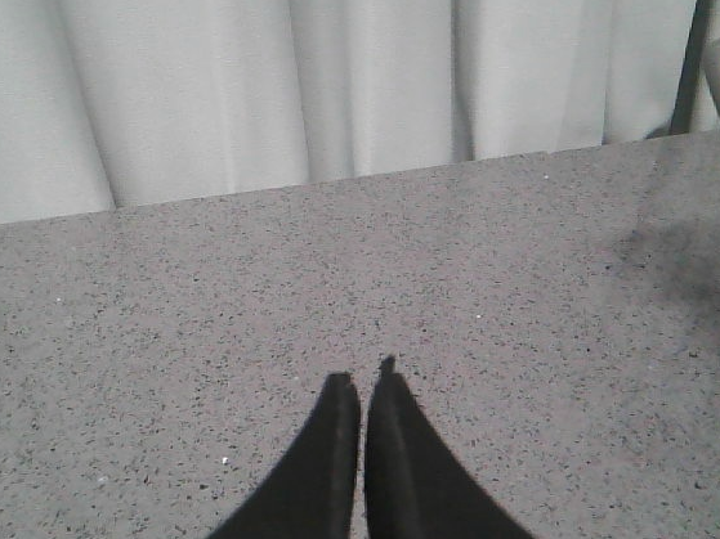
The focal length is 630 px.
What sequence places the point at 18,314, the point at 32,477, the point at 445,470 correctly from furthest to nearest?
1. the point at 18,314
2. the point at 32,477
3. the point at 445,470

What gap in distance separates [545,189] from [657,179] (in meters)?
0.10

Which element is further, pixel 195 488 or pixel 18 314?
pixel 18 314

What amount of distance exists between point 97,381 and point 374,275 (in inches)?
7.18

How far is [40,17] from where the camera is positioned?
0.42m

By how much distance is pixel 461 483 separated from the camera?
0.08m

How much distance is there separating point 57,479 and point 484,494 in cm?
29.1

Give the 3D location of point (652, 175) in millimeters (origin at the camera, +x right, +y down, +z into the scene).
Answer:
(253, -81, 547)

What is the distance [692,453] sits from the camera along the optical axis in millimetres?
318

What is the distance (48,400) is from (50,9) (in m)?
0.26

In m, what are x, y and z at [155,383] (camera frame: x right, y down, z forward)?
(-0.113, 0.063, 0.358)

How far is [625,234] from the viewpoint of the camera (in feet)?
1.56

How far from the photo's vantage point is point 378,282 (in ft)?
1.41

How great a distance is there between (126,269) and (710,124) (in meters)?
0.56

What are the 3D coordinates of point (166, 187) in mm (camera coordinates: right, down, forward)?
(-160, -68, 526)

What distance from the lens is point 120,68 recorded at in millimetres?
467

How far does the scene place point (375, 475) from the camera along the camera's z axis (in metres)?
0.10

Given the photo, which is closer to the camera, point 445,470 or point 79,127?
point 445,470

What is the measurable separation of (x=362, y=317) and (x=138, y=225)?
20.1 centimetres

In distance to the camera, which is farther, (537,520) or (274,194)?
(274,194)

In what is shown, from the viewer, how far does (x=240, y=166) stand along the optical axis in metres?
0.51

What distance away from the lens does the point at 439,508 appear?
2.88 inches

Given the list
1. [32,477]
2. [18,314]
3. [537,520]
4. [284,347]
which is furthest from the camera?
[18,314]
